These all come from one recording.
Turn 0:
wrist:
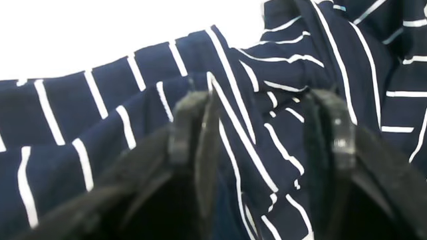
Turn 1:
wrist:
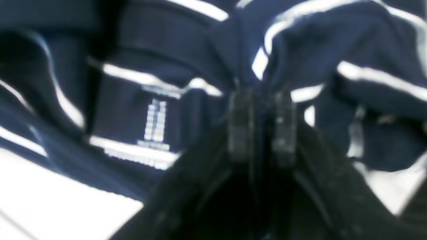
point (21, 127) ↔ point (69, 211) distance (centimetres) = 4
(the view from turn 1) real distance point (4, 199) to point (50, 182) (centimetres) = 2
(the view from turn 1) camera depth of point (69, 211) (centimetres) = 17
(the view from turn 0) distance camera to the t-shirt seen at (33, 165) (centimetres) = 20
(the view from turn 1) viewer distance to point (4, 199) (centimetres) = 17
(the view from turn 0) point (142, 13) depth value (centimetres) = 26
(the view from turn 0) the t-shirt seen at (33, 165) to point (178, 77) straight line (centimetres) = 9
